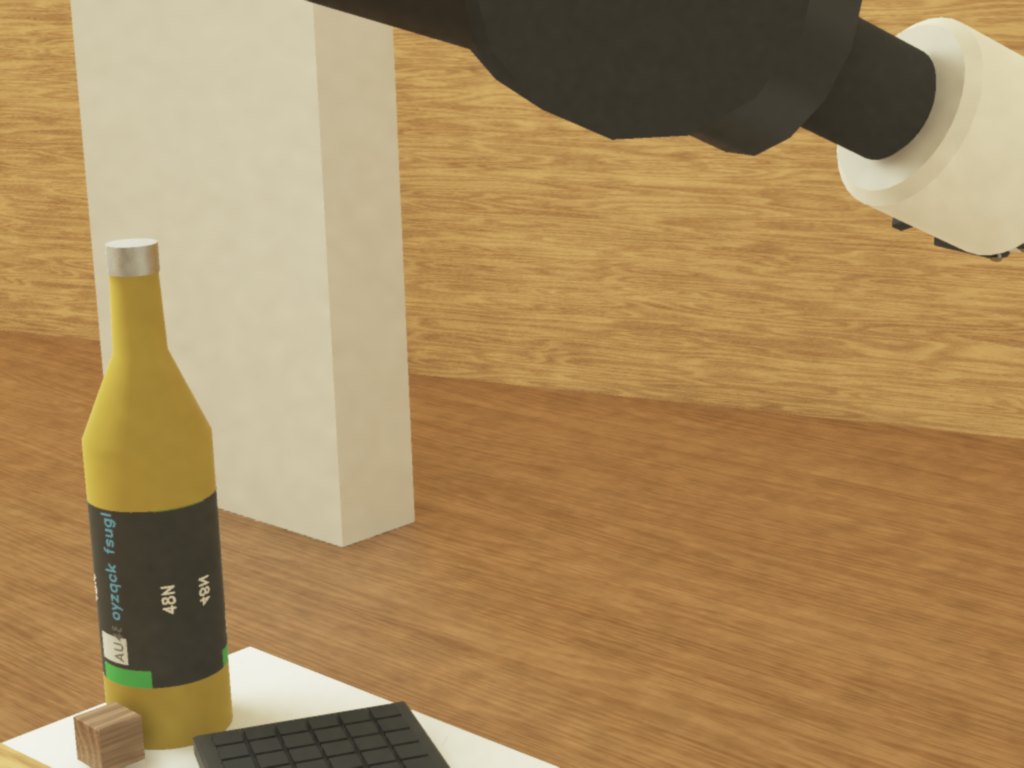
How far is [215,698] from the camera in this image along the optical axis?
1.085 metres

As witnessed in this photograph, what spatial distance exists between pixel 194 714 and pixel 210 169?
7.647 feet

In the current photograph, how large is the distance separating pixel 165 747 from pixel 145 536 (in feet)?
0.438

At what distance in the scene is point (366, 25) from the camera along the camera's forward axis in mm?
3110

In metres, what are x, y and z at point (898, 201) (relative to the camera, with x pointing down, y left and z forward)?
(-0.062, -0.132, 0.611)

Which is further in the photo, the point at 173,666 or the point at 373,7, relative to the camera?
the point at 173,666

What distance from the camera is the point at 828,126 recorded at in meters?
0.598

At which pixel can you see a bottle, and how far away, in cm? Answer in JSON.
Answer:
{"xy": [155, 522], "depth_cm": 103.8}

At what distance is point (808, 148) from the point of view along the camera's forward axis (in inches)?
152.97

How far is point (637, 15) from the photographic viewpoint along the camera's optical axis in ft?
1.676

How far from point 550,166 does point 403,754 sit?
3264 millimetres

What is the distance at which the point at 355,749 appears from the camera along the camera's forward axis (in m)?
1.029

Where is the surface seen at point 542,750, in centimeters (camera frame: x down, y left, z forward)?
(50.0, -4.2, 244.3)

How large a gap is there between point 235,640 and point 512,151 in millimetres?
1737

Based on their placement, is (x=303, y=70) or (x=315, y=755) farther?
(x=303, y=70)

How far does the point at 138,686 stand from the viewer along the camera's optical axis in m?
1.064

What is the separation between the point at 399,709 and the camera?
107.9 cm

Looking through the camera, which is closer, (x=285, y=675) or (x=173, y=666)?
(x=173, y=666)
